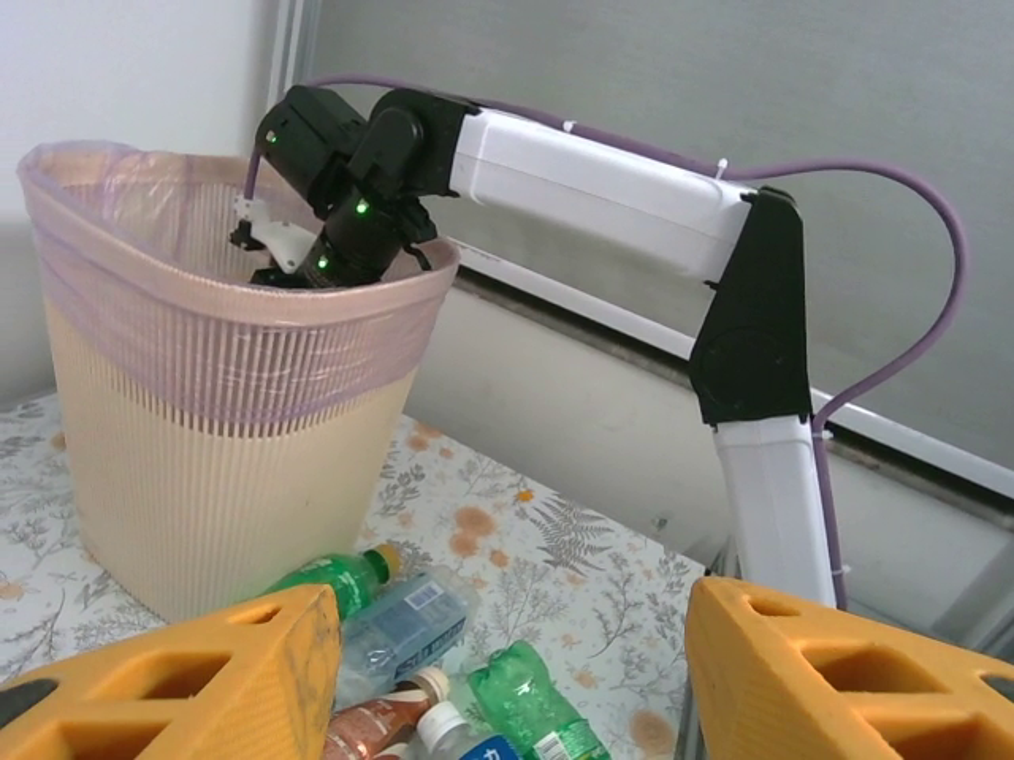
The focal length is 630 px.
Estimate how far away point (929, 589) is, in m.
0.778
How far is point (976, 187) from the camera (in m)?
0.607
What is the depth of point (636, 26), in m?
0.672
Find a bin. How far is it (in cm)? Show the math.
Location: (206, 474)
Edges: (48, 330), (385, 454)
Size in pixels = √((385 - 48)² + (454 - 330)²) = 359 px
True size ≈ 25.1 cm
Depth = focal length · true size / size in pixels = 630 · 25.1 / 359 = 44.0 cm
